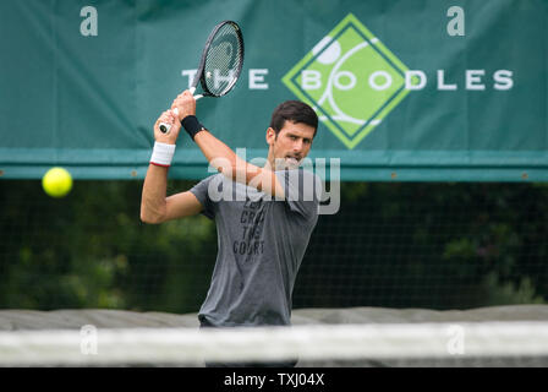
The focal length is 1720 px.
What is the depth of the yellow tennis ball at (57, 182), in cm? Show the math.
Endpoints: (41, 181), (73, 181)
Real span ≈ 17.4 cm
Span in pixels = 73 - 41 = 32 px
Depth = focal length * real span / span in pixels = 1720 * 17.4 / 32 = 935.2 cm
